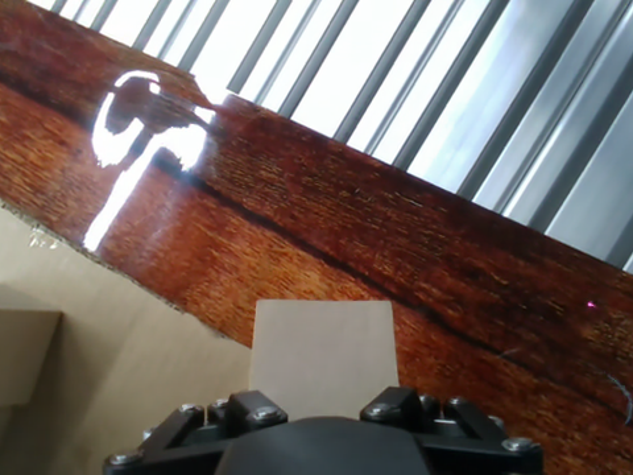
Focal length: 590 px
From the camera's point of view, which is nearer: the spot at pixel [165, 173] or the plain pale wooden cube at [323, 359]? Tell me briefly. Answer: That would be the plain pale wooden cube at [323, 359].
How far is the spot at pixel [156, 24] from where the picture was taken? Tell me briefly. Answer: Close to 40.1 cm.
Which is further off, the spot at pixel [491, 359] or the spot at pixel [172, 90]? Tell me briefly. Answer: That's the spot at pixel [172, 90].
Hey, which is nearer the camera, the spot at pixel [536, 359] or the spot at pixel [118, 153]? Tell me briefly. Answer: Looks like the spot at pixel [536, 359].
